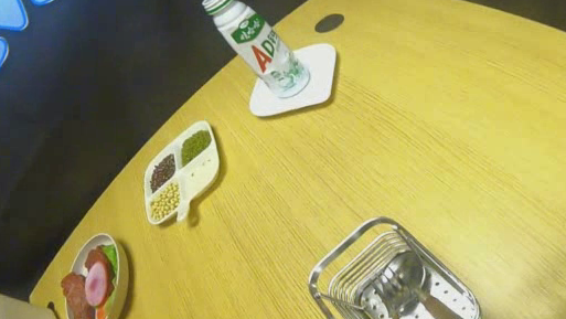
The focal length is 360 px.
I'm trying to tell which is farther from the camera, the spot at 159,30 or the wooden table located at 527,138.
spot at 159,30
So how far away from us is the spot at 550,290 in this picture (centimetres)? Digits only.
19.7
What's the camera's distance to the spot at 565,72 (centimetres)? Digits only.
29.9
Give the depth of the spot at 41,242 relative to the camera. Report lengths in centimetres. Digits only.
68.5
Which is nearest the camera out of the spot at 490,60 and the spot at 125,302?
spot at 490,60
